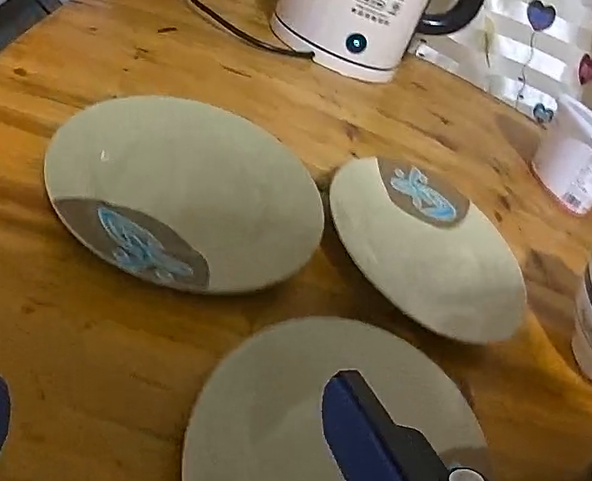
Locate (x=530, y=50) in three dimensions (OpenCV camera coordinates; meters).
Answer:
(0.361, -0.270, 0.664)

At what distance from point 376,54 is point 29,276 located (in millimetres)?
399

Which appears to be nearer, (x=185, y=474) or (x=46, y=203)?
(x=185, y=474)

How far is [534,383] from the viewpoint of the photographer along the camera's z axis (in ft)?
0.97

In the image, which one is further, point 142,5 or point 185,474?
point 142,5

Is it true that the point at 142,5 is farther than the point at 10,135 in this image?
Yes

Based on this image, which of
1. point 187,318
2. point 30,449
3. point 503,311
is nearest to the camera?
point 30,449

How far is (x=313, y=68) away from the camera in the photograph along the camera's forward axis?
0.47 metres

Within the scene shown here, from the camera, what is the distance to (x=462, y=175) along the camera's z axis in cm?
44.0

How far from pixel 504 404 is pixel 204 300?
0.18m

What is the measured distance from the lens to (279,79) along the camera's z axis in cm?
42.5

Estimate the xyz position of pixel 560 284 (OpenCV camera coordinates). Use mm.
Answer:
(229, 35, 393)

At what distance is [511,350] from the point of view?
305 millimetres

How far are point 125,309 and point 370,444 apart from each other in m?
0.15

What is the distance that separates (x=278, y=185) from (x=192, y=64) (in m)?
0.16

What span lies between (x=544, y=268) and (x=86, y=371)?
0.36 meters

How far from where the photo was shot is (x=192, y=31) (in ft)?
1.43

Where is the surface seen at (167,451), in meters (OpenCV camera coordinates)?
(-0.046, 0.081, 0.179)

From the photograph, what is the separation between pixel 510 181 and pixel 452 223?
0.18m

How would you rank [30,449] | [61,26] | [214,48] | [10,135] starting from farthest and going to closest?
[214,48] → [61,26] → [10,135] → [30,449]

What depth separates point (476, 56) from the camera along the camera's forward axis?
2.116 feet

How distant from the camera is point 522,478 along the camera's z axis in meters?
0.24

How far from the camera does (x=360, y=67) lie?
1.600ft
